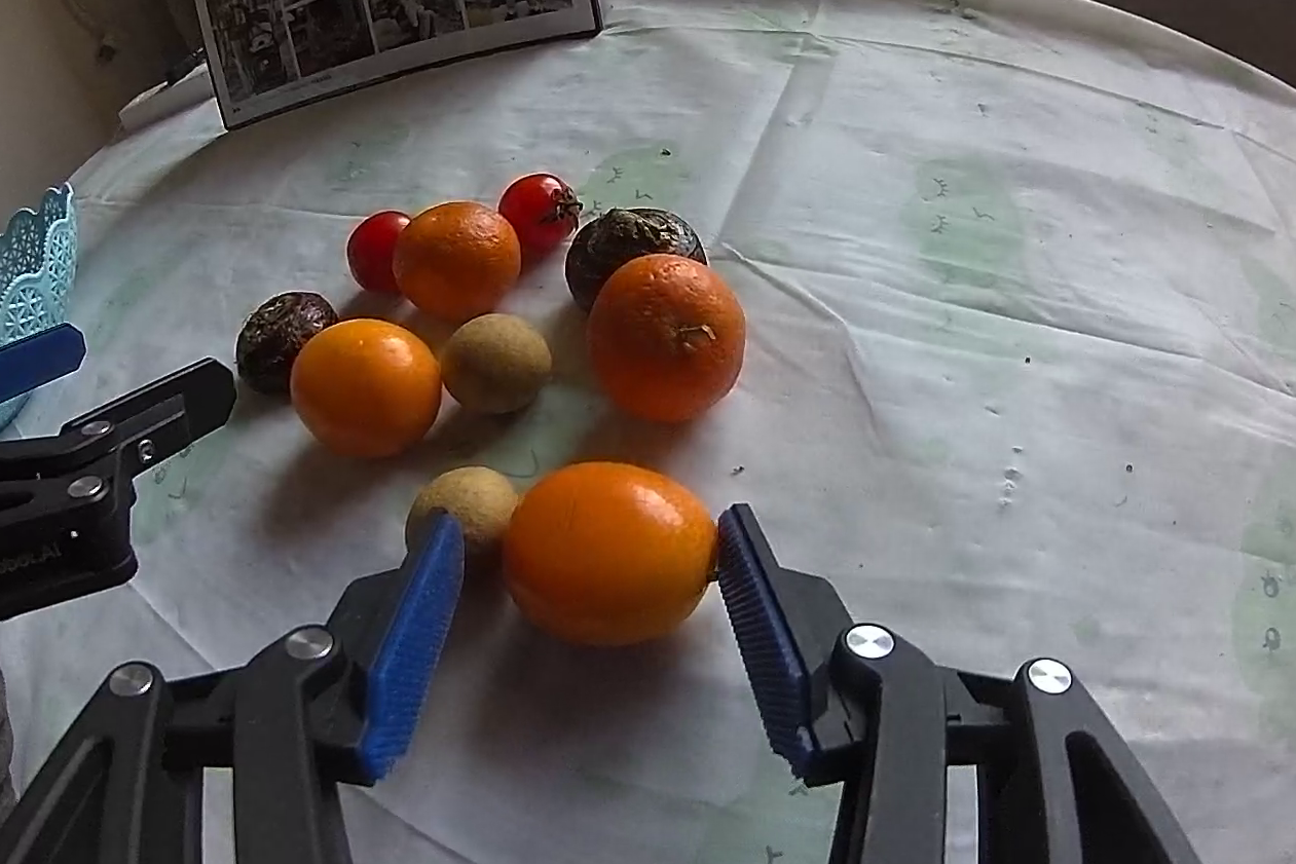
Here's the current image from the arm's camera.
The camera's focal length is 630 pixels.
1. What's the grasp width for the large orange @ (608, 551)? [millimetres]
It measures about 39mm.
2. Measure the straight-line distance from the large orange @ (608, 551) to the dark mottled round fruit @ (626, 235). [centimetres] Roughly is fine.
They're about 10cm apart.
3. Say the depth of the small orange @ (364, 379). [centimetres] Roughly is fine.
The depth is 15cm.
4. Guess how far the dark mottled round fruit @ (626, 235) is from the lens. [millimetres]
Approximately 175mm.
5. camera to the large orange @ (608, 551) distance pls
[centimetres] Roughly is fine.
11cm.
